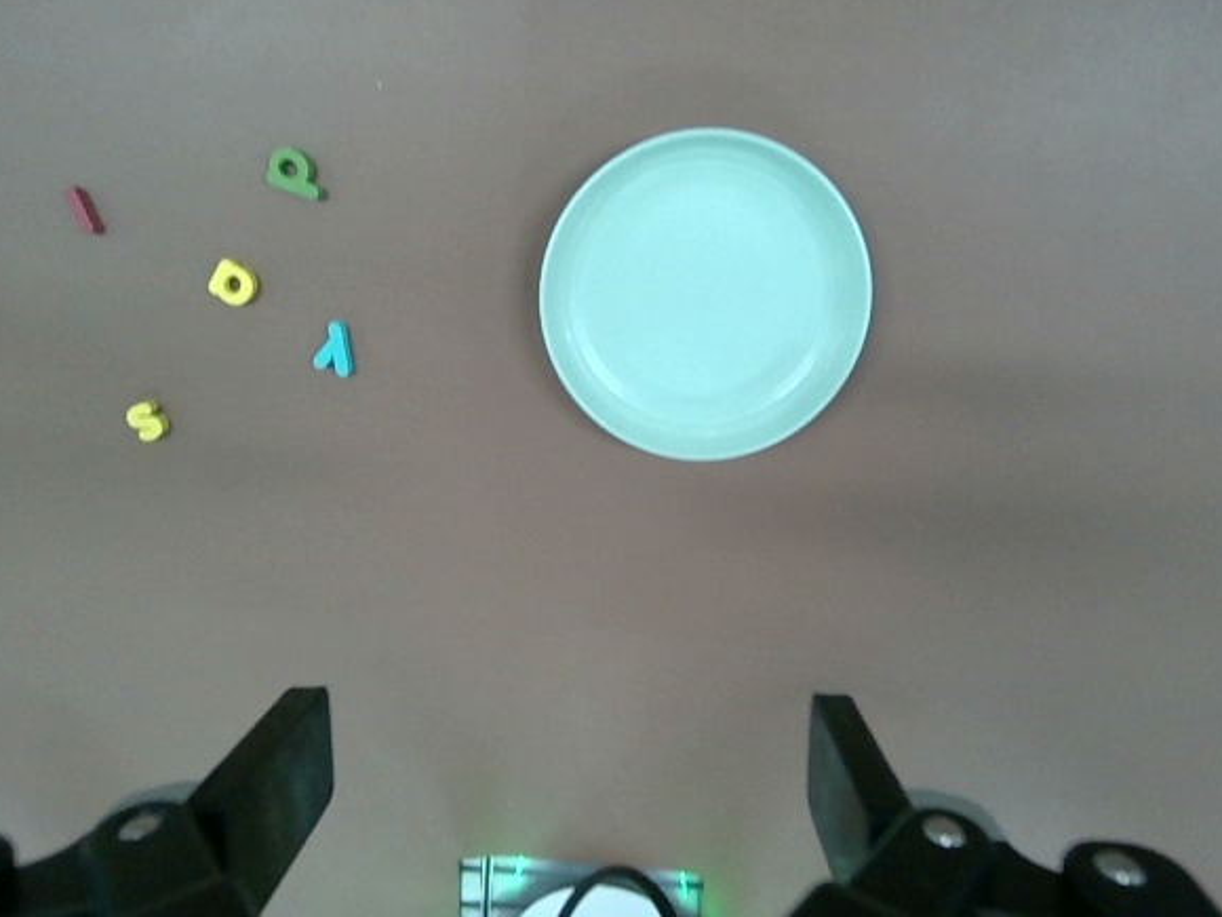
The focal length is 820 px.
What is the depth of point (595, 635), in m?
0.59
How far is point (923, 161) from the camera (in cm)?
48.5
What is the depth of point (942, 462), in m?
0.54
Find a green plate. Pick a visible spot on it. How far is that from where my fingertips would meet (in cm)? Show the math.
Where the fingertips would meet: at (577, 711), depth ≈ 16.4 cm
Green plate: at (704, 296), depth ≈ 50.8 cm
Ahead = object depth − fingertip depth = 50.8 − 16.4 = 34.4 cm
Right of the fingertips ≈ 5.7 cm
Down from the fingertips ≈ -13.3 cm
Total distance = √(ahead² + right² + down²) = √(34.4² + 5.7² + (-13.3)²) = 37.3 cm
